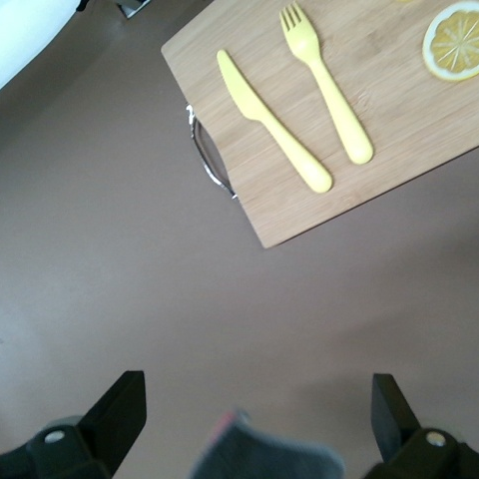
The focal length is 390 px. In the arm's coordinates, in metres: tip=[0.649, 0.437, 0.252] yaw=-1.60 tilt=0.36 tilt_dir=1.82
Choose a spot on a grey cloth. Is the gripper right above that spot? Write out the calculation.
Grey cloth: pixel (243, 453)
Spot straight below the gripper: (358, 250)
Gap right in the picture ≈ -0.046 m
Gap up in the picture ≈ -0.107 m
Picture right, in the arm's axes = (cos(yaw), sin(yaw)) = (cos(-1.60), sin(-1.60)) = (-0.029, -1.000)
Picture up, in the arm's axes = (-sin(yaw), cos(yaw)) = (1.000, -0.029)
Move = gap right × picture right + gap up × picture up = -0.046 × (-0.029, -1.000) + (-0.107) × (1.000, -0.029) = (-0.106, 0.049) m
Target = tip + move = (0.649, 0.437) + (-0.106, 0.049) = (0.543, 0.486) m
Distance to move = √((-0.106)² + 0.049²) = 0.117 m
Lined up (within 0.02 m)? 0.117 ≥ 0.02, so no
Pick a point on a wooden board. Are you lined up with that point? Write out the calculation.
Wooden board: pixel (421, 120)
Spot straight below the gripper: (358, 250)
Gap right in the picture ≈ 0.054 m
Gap up in the picture ≈ 0.125 m
Picture right, in the arm's axes = (cos(yaw), sin(yaw)) = (cos(-1.60), sin(-1.60)) = (-0.029, -1.000)
Picture up, in the arm's axes = (-sin(yaw), cos(yaw)) = (1.000, -0.029)
Move = gap right × picture right + gap up × picture up = 0.054 × (-0.029, -1.000) + 0.125 × (1.000, -0.029) = (0.123, -0.058) m
Target = tip + move = (0.649, 0.437) + (0.123, -0.058) = (0.772, 0.379) m
Distance to move = √(0.123² + (-0.058)²) = 0.136 m
Lined up (within 0.02 m)? 0.136 ≥ 0.02, so no
